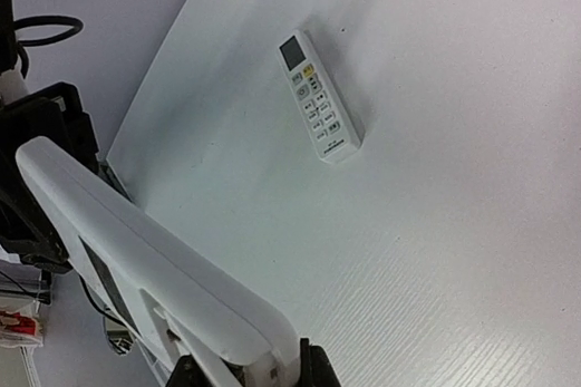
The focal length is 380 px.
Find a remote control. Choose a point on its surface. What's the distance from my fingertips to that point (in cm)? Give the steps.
Where the fingertips would meet: pixel (246, 370), depth ≈ 9.3 cm
Remote control: pixel (335, 137), depth ≈ 31.7 cm
Ahead = object depth − fingertip depth = 31.7 − 9.3 = 22.4 cm
Right of the fingertips ≈ 7.4 cm
Down from the fingertips ≈ -8.3 cm
Distance = √(ahead² + right² + down²) = √(22.4² + 7.4² + (-8.3)²) = 25.0 cm
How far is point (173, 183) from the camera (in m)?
0.50
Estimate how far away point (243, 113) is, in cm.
43.3
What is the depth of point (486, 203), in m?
0.24
